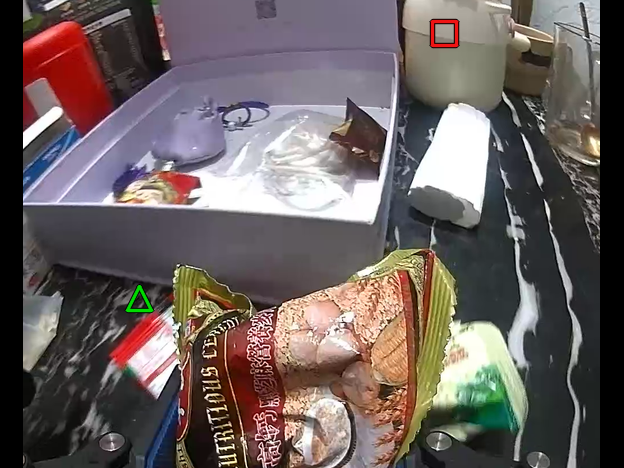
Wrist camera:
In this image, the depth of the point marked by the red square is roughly 23.9 centimeters.
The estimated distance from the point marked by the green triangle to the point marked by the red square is 29.3 centimeters.
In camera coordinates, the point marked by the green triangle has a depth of 18.1 centimeters.
